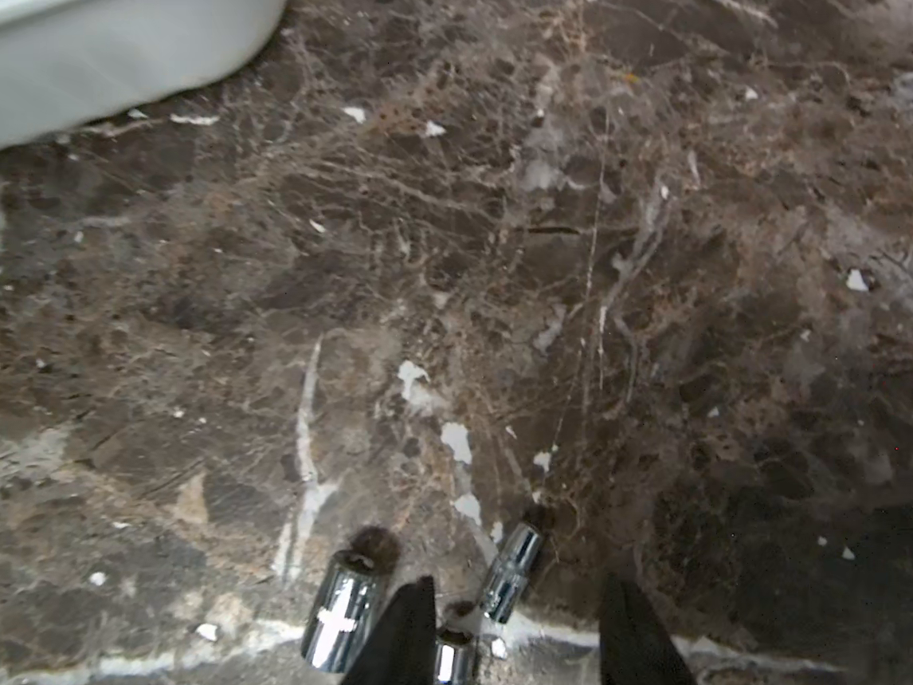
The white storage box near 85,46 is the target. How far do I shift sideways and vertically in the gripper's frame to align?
Left: 12.0cm, then up: 7.9cm.
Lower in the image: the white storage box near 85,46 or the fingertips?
The fingertips.
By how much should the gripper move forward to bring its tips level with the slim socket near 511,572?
Roughly 4.4cm.
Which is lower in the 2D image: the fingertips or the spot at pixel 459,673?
The spot at pixel 459,673.
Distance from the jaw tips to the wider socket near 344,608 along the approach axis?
Roughly 3.5cm.
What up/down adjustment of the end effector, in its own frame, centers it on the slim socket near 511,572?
Down: 5.0cm.
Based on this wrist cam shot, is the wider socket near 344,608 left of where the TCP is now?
Yes.
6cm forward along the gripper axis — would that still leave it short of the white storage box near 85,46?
Yes.
